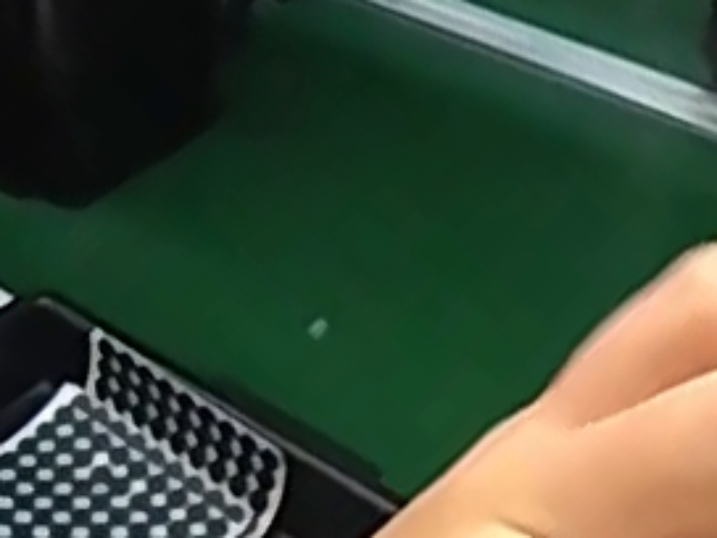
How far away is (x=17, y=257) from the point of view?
2.641ft

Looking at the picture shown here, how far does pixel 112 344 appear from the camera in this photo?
0.655 meters

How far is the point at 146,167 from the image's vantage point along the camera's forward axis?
90.1 centimetres

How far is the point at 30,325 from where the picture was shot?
2.228 ft

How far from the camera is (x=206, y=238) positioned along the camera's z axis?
0.810m

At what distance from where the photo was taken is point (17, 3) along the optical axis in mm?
813

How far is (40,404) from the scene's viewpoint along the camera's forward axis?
68.1 cm

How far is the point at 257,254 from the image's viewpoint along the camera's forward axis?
80.1 centimetres

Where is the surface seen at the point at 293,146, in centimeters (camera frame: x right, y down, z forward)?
(-3.4, -6.3, 81.2)

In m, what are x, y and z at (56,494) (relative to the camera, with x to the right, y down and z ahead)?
(-0.126, 0.094, 0.642)

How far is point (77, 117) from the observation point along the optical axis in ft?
2.856
